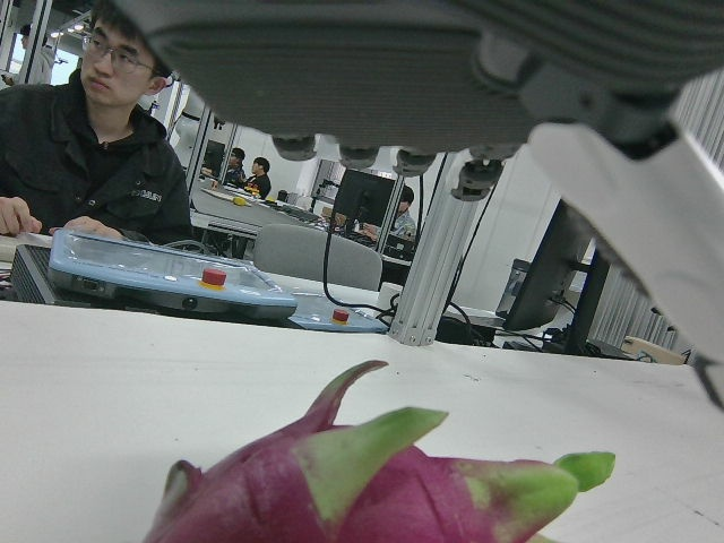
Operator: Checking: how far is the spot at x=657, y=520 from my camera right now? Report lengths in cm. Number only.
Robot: 41.9
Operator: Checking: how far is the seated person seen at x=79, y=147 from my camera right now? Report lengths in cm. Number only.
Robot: 122.7
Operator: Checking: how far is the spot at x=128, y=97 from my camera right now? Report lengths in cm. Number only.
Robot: 122.0
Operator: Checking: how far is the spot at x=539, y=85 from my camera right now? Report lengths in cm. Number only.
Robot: 7.9
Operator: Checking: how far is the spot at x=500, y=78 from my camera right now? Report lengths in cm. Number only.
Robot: 8.3
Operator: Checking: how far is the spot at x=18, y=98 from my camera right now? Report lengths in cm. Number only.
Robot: 118.4
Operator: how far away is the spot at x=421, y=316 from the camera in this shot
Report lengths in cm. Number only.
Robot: 72.6
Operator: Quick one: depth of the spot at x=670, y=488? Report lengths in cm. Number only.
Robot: 50.2
